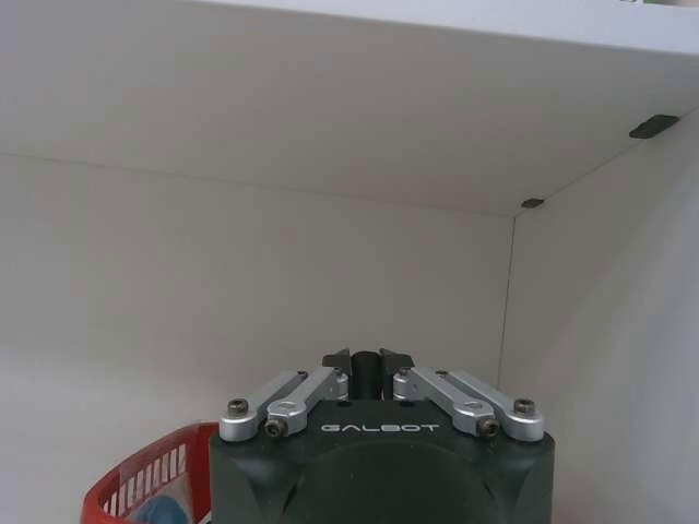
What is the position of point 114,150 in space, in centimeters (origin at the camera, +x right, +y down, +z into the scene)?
(-18.6, -9.3, 34.3)

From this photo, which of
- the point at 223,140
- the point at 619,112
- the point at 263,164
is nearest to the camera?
the point at 619,112

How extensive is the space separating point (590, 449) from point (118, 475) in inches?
10.19

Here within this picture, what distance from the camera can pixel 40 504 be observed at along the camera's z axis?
1.200ft

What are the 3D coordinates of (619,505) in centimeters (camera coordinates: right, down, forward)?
(12.3, 10.8, 19.0)

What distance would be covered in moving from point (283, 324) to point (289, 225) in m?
0.089

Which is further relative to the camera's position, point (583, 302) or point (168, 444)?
point (168, 444)

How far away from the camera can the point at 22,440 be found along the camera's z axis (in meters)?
0.372

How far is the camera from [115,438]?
370mm

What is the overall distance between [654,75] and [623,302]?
0.105 metres

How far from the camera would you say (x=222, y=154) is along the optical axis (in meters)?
0.317

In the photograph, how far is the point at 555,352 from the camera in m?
0.272

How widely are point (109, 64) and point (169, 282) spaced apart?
21.5cm

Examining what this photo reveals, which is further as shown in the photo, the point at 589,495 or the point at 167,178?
the point at 167,178

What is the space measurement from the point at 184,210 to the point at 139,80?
0.183 metres

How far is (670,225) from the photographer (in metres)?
0.183

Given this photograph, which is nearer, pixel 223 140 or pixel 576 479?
pixel 576 479

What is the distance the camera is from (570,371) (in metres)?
0.248

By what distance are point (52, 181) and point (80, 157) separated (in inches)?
1.77

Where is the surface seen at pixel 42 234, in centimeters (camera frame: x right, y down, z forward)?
(-28.1, -2.9, 39.3)

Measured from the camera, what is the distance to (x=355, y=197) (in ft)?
1.248

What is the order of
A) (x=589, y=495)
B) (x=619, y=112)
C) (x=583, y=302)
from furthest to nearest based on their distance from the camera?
1. (x=583, y=302)
2. (x=589, y=495)
3. (x=619, y=112)

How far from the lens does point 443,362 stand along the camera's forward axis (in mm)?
371
